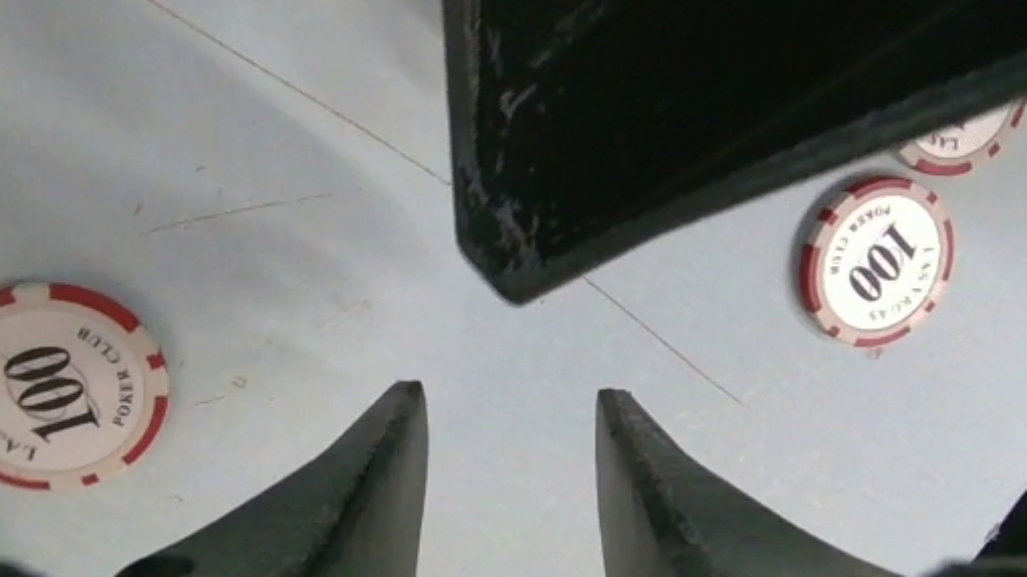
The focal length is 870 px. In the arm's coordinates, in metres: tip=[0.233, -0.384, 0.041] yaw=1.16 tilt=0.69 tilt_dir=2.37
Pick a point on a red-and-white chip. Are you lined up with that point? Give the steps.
Red-and-white chip: at (43, 370)
Where the gripper would land if lowered straight down: (461, 353)
Offset right in the image ≈ -0.078 m
Offset up in the image ≈ 0.004 m
Image right, in the arm's axes = (cos(yaw), sin(yaw)) = (cos(1.16), sin(1.16)) = (0.399, 0.917)
Image up, in the arm's axes = (-sin(yaw), cos(yaw)) = (-0.917, 0.399)
Move = offset right × image right + offset up × image up = -0.078 × (0.399, 0.917) + 0.004 × (-0.917, 0.399) = (-0.035, -0.070) m
Target = tip + move = (0.233, -0.384) + (-0.035, -0.070) = (0.198, -0.454) m
Length of the move = √((-0.035)² + (-0.070)²) = 0.078 m
Lined up (within 0.02 m)? 0.078 ≥ 0.02, so no
